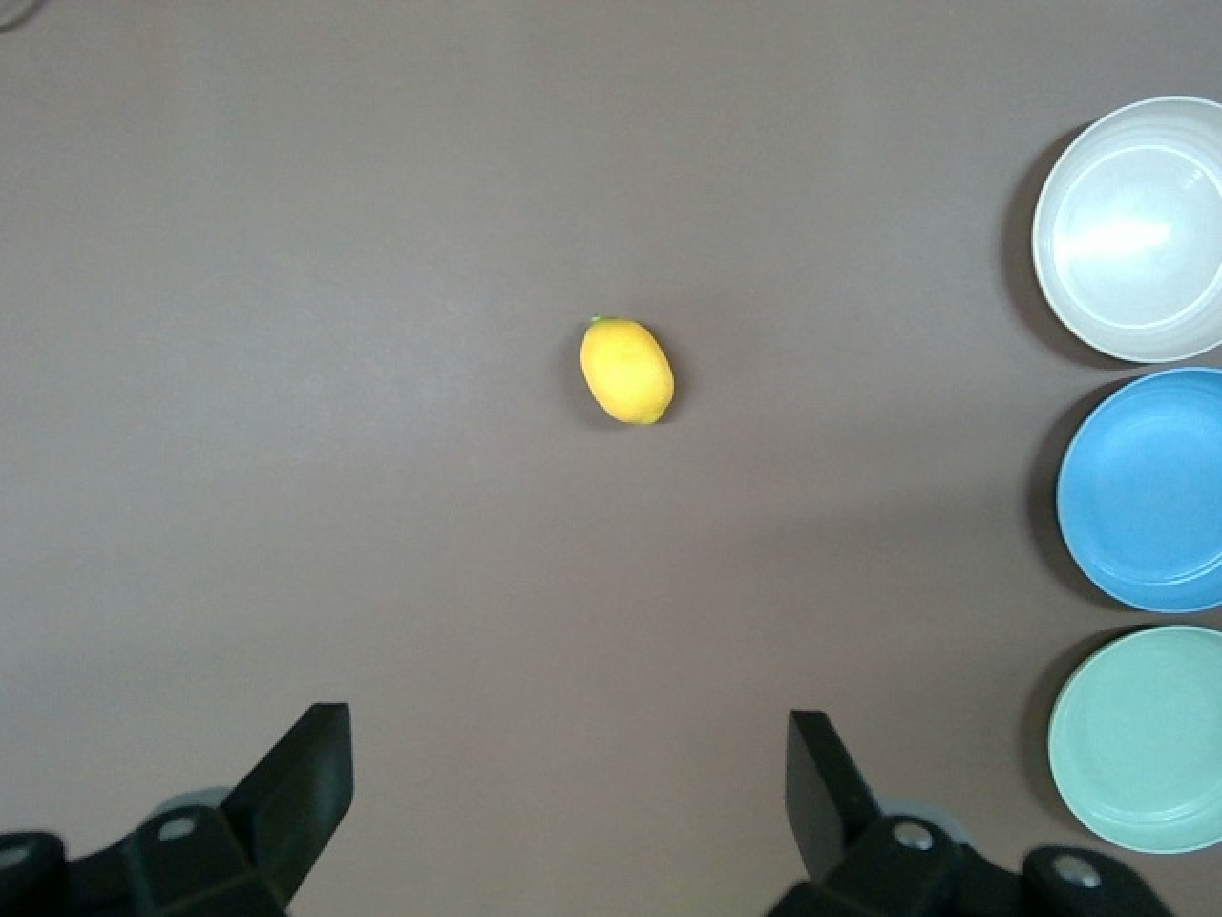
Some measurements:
Is the lemon narrow enough for the fingers, given they open to 4in? Reply YES or NO.

YES.

Going by the photo, to move the lemon to where the blue plate at (1138, 488) is, would you go right or left?

Right.

